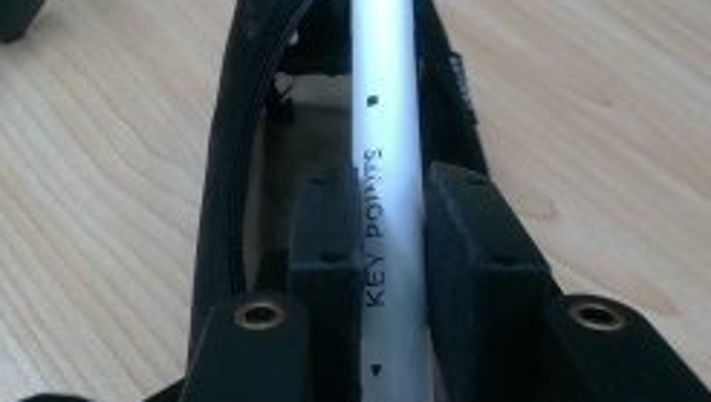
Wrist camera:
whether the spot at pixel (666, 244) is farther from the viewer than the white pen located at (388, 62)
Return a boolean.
True
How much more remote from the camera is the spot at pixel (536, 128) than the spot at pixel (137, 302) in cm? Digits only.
5.5
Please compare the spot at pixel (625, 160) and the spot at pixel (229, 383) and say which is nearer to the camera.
spot at pixel (229, 383)
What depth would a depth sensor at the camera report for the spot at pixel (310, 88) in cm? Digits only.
25.6
